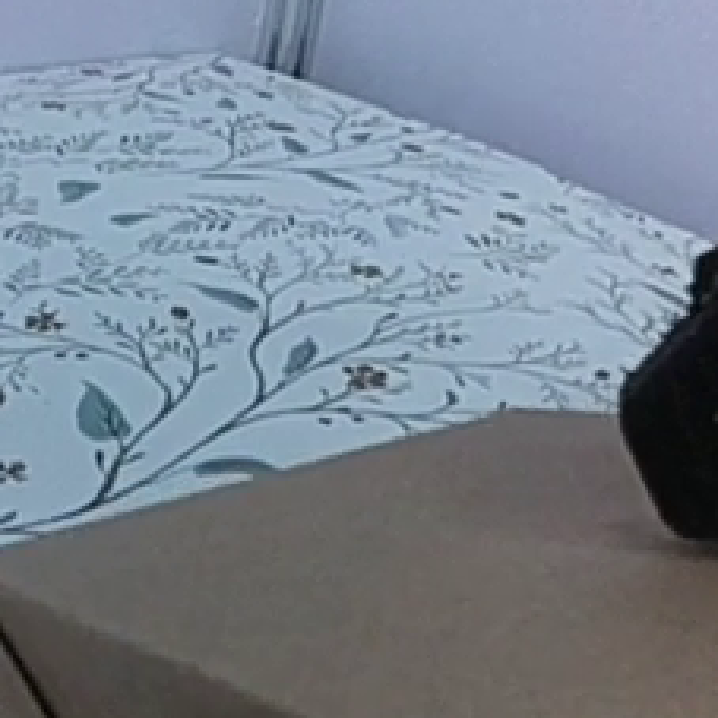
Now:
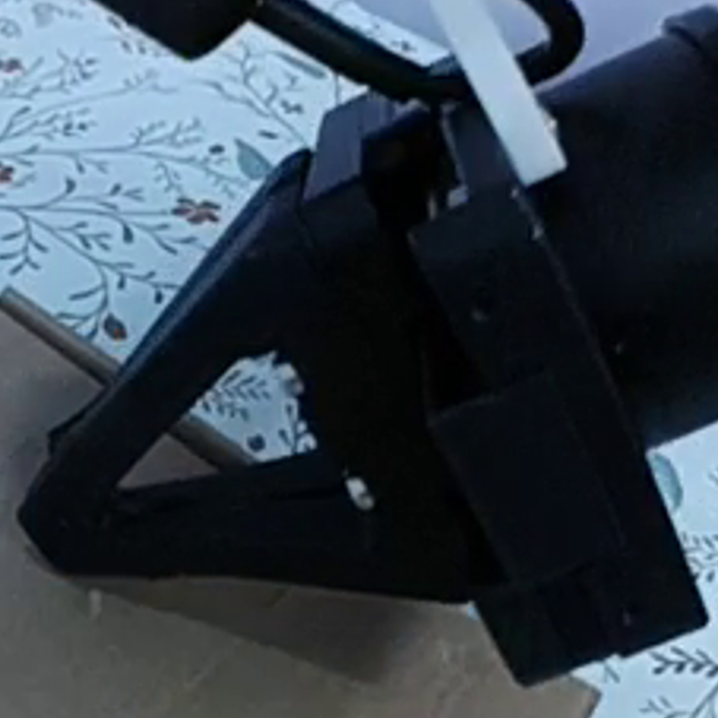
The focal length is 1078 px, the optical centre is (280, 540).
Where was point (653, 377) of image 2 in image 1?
moved
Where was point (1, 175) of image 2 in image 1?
[373, 380]
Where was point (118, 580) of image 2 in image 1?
moved
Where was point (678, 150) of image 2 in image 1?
moved
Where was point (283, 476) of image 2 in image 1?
moved
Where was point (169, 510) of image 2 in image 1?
moved
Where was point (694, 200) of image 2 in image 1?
out of view
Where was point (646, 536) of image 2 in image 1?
moved
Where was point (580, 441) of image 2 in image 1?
moved
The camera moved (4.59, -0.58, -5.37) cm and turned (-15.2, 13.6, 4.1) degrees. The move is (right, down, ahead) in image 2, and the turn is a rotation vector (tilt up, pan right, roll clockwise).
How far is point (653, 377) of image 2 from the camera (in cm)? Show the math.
Match in image 1: it moved, so can't triangulate
Depth: about 13.6 cm
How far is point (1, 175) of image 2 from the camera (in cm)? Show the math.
Match in image 1: (373, 380)
Lens distortion: too large to triangulate
Depth: about 36.8 cm
